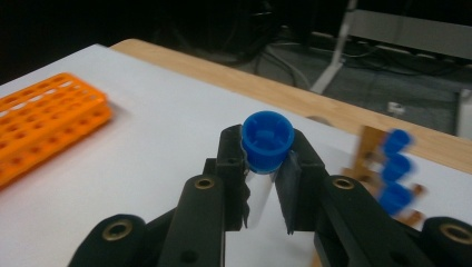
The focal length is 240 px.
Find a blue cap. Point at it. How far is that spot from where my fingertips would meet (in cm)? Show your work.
Where the fingertips would meet: pixel (254, 147), depth ≈ 11.2 cm
Blue cap: pixel (267, 138), depth ≈ 8.9 cm
Forward = object depth - fingertip depth = 8.9 - 11.2 = -2.3 cm
Right of the fingertips ≈ 0.3 cm
Down from the fingertips ≈ -0.5 cm
Distance = √(forward² + right² + down²) = √((-2.3)² + 0.3² + (-0.5)²) = 2.4 cm
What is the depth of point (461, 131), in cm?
118.7
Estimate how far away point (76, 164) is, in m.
0.322
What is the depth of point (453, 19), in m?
1.455
